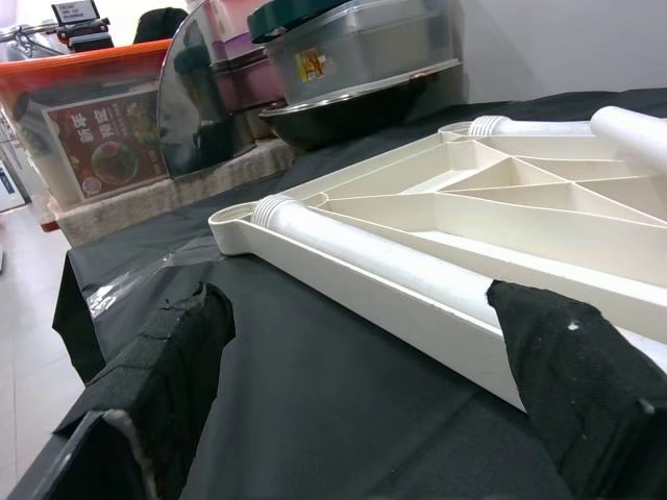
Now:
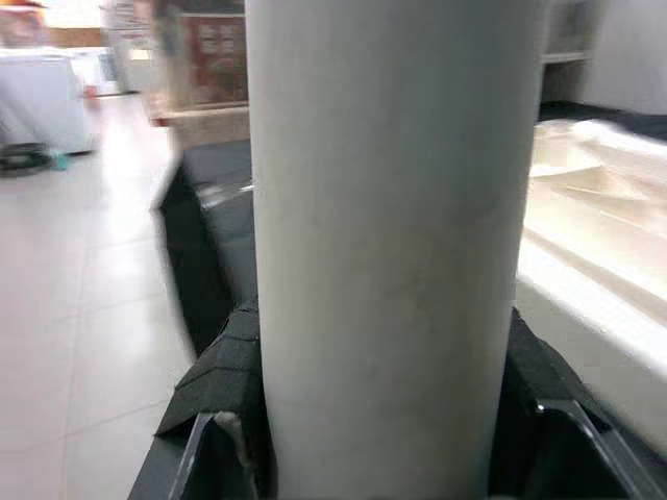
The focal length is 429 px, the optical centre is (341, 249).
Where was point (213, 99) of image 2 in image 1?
[104, 188]
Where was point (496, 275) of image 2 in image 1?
moved
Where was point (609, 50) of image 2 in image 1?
[480, 51]
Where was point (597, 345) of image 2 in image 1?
hidden
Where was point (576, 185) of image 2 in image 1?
[490, 184]
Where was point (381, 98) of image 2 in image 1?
out of view
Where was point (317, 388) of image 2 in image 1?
out of view
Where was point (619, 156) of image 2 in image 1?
[521, 144]
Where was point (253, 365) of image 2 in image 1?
on the gripper
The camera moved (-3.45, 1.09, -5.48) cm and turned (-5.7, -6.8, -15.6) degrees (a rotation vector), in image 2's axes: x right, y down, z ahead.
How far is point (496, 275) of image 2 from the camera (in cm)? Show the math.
Match in image 1: it moved, so can't triangulate
Estimated depth ~ 5.8 cm
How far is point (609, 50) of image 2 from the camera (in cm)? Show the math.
Match in image 1: (480, 51)
Lens distortion: small
With the camera's turn undone = (480, 51) rotated by (5.7, 6.8, 15.6) degrees = (608, 42)
Shift in y = 42 - 50 = -8 px, too small to triangulate
Estimated depth ~ 83.7 cm
